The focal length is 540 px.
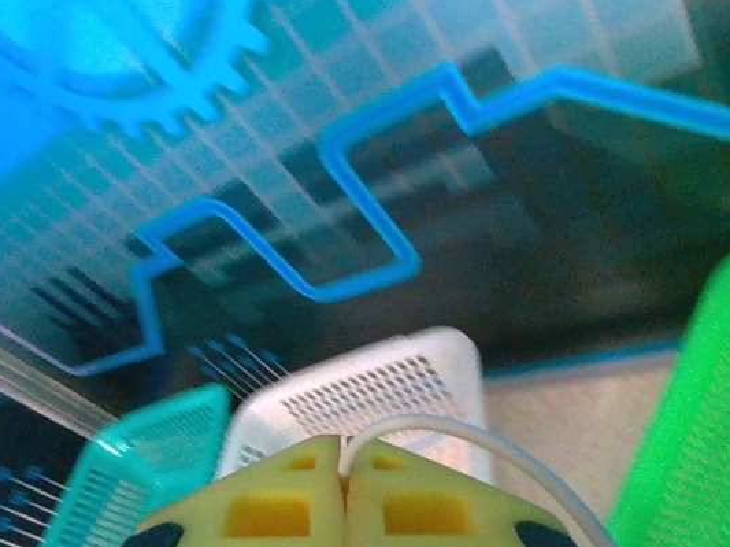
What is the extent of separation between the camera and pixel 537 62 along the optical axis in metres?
0.310

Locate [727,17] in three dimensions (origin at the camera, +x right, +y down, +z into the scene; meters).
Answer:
(0.183, -0.129, 0.275)

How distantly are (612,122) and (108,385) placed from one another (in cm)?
73.5

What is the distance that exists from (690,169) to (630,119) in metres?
0.055

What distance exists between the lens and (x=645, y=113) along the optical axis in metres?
0.320

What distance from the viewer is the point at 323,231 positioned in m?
0.447

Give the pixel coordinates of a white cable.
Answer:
(500, 444)

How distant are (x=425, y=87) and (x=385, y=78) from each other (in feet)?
0.083

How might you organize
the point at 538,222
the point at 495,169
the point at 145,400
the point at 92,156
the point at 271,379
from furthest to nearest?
the point at 145,400
the point at 271,379
the point at 92,156
the point at 538,222
the point at 495,169

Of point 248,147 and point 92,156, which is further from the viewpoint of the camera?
point 92,156

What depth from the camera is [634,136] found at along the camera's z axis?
1.089 ft

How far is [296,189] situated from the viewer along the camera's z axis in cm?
41.9

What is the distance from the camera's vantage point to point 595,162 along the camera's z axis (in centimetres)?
35.1

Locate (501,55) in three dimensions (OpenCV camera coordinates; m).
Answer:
(0.079, -0.126, 0.310)

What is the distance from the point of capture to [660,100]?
1.026 ft

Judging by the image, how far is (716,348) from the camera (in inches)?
13.10

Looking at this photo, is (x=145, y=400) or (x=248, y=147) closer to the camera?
(x=248, y=147)

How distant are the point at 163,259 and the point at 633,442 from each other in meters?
0.441
